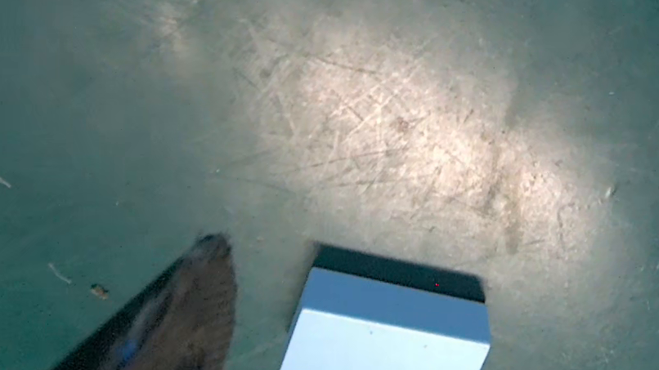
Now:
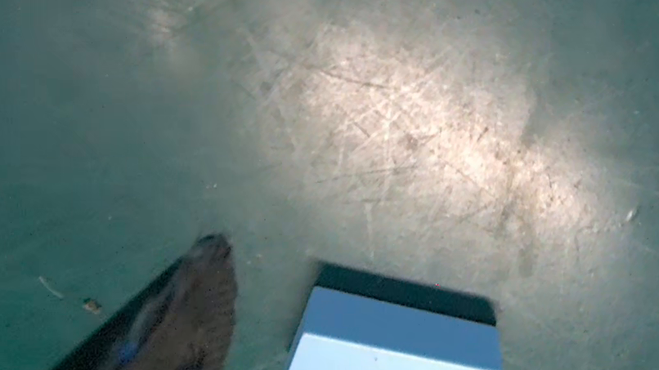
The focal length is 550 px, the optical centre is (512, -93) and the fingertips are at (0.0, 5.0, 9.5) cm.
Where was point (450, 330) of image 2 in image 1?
[442, 307]
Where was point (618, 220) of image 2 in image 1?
[598, 196]
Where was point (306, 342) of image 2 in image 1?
[305, 318]
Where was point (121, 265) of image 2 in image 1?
[128, 250]
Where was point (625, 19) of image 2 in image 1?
[597, 5]
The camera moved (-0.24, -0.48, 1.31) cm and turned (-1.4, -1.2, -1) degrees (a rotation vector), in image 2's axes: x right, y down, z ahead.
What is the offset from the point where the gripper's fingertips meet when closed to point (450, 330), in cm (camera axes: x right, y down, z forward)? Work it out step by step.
In image 1: (442, 307)
Lens distortion: small
Corrected for the turn = (442, 307) rotated by (1.4, 1.2, 1) degrees = (448, 285)
Disparity in y = 285 - 330 = -45 px
Pixels from centre = 285 - (-93) = 378 px
Depth = (focal length * move down - pixels from centre * move ahead) / disparity = (550 * (-0.48) - 378 * 1.31) / (-45) = (-264 - 495.18) / (-45) = -759.18 / (-45) = 16.9 cm
Right of the camera ≈ -1.9 cm
Down from the camera ≈ 12.2 cm
Offset = (right, down, depth) - fingertips = (-1.9, 12.2, 16.9) - (0.0, 5.0, 9.5) = (-1.9, 7.2, 7.4) cm
Between the fingers? no
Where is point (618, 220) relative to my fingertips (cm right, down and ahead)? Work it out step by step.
In image 1: (598, 196)
Lens distortion: small
Corrected for the turn = (598, 196) rotated by (1.4, 1.2, 1) degrees = (604, 182)
Disparity in y = 182 - 220 = -38 px
Pixels from centre = 182 - (-93) = 275 px
Depth = (focal length * move down - pixels from centre * move ahead) / disparity = (550 * (-0.48) - 275 * 1.31) / (-38) = (-264 - 360.25) / (-38) = -624.25 / (-38) = 16.4 cm
Right of the camera ≈ 3.2 cm
Down from the camera ≈ 8.7 cm
Offset = (right, down, depth) - fingertips = (3.2, 8.7, 16.4) - (0.0, 5.0, 9.5) = (3.2, 3.7, 6.9) cm
Between the fingers? no
